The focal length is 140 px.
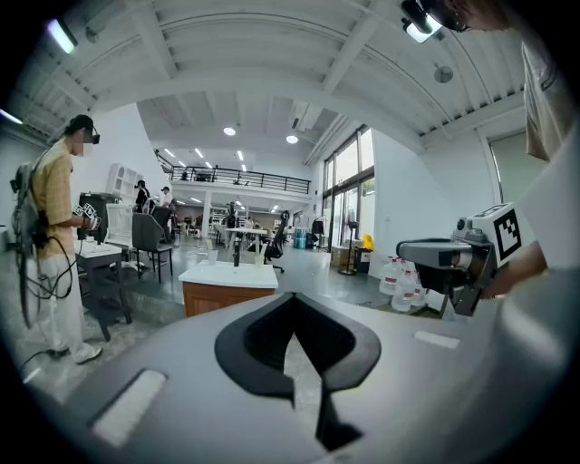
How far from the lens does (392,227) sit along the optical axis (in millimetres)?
2337

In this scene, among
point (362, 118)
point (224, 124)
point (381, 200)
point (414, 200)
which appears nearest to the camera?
point (362, 118)

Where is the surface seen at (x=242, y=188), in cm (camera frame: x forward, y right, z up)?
(606.9, -227.8, 181.6)

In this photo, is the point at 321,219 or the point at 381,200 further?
the point at 321,219

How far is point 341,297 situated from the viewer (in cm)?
161.4

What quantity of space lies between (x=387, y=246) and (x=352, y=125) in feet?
13.23

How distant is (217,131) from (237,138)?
1.09m

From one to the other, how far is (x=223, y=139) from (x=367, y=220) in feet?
23.00

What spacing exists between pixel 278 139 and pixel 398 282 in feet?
23.61

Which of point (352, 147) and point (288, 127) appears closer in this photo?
point (352, 147)

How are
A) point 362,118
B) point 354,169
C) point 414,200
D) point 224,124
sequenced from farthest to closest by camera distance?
point 224,124
point 354,169
point 414,200
point 362,118

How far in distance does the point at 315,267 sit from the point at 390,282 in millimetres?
1657

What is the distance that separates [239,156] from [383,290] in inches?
303.46

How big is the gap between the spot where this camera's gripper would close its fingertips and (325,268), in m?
3.13

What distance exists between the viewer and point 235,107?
4.22 metres

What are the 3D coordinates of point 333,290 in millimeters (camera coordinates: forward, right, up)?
(1831, 604, -922)

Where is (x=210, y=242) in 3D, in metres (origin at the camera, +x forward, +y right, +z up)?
(0.962, -0.619, -0.120)

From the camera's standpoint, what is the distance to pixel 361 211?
12.245 ft

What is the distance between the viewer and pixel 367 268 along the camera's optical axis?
8.901 ft

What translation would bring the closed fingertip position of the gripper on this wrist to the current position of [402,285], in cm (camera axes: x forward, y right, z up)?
(124.4, 138.4, -68.6)

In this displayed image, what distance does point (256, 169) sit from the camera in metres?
6.64

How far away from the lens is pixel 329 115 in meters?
4.32

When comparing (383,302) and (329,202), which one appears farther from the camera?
(329,202)

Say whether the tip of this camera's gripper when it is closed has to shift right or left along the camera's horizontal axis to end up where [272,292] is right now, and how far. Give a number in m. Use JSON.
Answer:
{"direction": "left", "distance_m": 0.124}

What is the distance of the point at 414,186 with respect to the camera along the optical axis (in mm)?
1893

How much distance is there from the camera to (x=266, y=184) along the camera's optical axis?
664.9cm

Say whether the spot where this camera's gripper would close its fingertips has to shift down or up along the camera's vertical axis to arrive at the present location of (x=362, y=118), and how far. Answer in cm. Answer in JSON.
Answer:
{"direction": "up", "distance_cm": 146.4}
